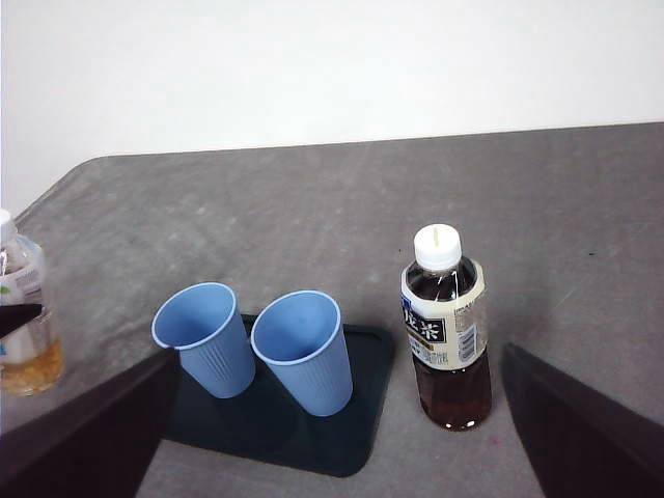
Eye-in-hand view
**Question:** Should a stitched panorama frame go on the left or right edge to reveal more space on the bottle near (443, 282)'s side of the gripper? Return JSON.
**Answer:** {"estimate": "right"}

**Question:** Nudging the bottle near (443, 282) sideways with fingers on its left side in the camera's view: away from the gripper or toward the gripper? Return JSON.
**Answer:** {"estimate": "away from the gripper"}

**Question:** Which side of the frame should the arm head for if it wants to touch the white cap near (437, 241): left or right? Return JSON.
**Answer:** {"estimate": "right"}

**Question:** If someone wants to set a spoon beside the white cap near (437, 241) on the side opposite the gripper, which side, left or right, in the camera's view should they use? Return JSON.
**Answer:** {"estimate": "right"}

